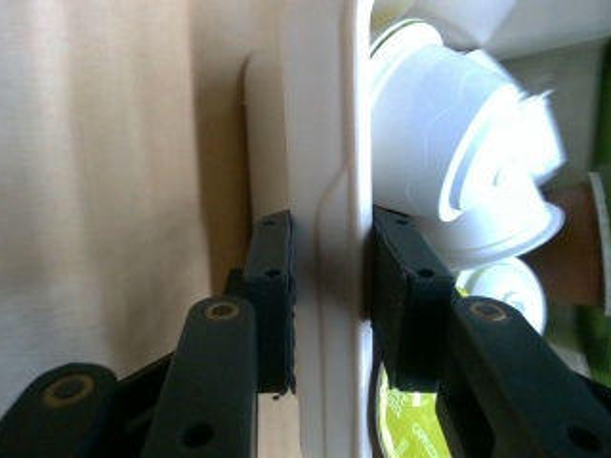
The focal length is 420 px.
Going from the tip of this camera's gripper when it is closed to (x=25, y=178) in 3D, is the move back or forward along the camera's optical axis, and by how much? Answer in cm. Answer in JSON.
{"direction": "back", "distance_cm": 3.1}

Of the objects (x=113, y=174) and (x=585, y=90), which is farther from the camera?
(x=585, y=90)

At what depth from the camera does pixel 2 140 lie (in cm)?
7.7

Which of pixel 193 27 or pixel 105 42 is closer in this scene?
pixel 105 42

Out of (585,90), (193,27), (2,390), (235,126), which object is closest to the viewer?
(2,390)

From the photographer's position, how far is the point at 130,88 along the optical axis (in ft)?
0.34

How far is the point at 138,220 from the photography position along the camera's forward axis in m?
0.11

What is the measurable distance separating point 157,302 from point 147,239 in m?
0.02

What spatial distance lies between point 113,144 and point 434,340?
0.09 m

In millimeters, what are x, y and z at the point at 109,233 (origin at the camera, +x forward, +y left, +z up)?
(100, 48, -1)

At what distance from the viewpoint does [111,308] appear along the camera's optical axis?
0.10 metres

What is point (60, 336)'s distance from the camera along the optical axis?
0.09 metres

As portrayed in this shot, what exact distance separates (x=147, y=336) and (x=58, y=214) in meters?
0.04

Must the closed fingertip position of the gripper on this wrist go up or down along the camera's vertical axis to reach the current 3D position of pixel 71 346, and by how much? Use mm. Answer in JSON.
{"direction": "down", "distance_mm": 21}

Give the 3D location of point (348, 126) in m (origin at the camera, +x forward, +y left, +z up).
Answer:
(0.080, -0.008, 0.020)

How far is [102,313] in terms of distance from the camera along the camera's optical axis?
3.93 inches

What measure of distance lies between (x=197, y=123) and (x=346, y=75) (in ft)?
0.21

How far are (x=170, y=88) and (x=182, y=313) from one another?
0.07m

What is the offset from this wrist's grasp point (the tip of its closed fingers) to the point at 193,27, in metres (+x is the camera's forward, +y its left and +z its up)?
(0.010, 0.038, 0.067)

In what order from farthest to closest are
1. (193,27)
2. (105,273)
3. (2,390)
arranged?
(193,27), (105,273), (2,390)

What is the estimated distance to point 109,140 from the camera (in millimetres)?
99

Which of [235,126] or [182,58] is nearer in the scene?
[182,58]

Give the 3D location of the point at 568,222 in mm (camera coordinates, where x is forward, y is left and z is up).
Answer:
(181, -112, 3)

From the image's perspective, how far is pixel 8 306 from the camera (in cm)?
8.0

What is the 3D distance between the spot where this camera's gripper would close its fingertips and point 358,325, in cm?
2.9

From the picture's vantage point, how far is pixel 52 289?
8.8 cm
